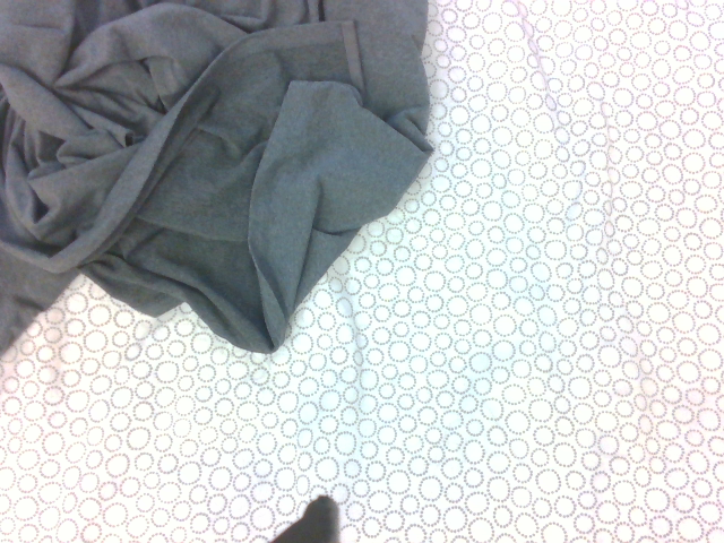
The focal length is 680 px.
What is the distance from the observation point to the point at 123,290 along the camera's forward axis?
47.6 cm

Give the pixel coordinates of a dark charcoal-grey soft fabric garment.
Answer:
[192,157]
